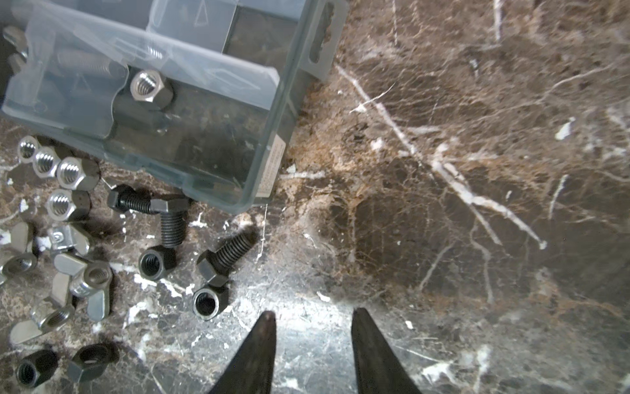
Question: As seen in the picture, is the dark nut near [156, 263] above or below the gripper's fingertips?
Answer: Above.

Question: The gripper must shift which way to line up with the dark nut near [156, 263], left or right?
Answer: Left.

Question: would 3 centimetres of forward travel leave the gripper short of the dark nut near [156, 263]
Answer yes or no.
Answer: Yes.

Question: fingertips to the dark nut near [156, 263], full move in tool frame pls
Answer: 11.9 centimetres to the left / 3.2 centimetres down / 6.8 centimetres forward.

